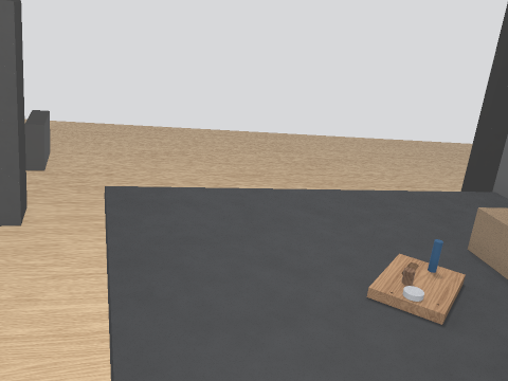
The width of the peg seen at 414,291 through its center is 3.5 centimeters.
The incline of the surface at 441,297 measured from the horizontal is 0 deg.
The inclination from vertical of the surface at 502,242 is 0 deg.
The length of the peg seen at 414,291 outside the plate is 1.0 centimeters.
